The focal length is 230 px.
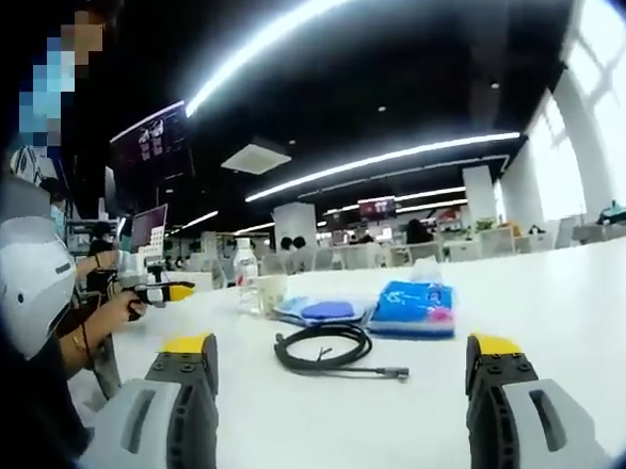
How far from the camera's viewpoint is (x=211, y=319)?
480 mm

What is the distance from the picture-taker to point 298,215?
208.18 inches

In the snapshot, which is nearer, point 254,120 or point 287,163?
point 254,120

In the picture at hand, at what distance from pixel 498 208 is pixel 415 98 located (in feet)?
10.317

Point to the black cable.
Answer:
(324, 351)

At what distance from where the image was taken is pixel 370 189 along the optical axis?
17.060 ft

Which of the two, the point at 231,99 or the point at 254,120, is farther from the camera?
the point at 254,120

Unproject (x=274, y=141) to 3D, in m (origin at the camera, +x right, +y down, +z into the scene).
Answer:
(-0.669, -1.558, 3.536)

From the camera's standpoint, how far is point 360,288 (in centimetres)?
74.7

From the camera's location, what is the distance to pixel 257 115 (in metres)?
2.858

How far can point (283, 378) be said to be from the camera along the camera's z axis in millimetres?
217

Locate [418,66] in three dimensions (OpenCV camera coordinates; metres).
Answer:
(1.173, -2.001, 1.895)

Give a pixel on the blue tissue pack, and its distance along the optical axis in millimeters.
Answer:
(412, 307), 289 millimeters

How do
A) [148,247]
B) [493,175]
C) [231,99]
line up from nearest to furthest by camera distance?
[148,247], [231,99], [493,175]

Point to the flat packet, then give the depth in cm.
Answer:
(321, 311), 43.6 cm

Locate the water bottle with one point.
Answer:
[246, 277]

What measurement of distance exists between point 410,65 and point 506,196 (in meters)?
3.304

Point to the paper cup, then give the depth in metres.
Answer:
[271, 295], 0.506 metres

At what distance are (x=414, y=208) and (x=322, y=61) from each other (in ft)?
12.926

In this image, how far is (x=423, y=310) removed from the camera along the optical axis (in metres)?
0.275

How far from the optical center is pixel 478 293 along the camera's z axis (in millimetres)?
406

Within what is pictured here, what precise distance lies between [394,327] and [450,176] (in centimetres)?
545.7
